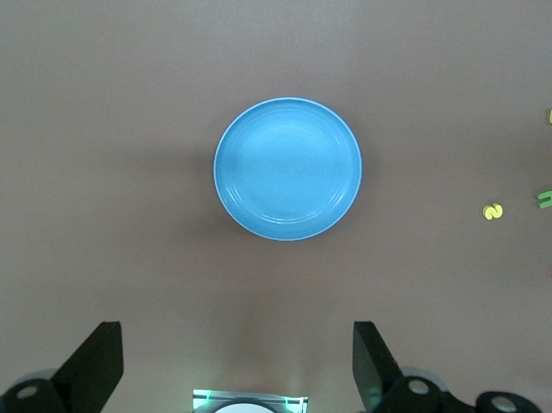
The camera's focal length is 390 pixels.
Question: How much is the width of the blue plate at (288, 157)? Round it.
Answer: 0.20 m

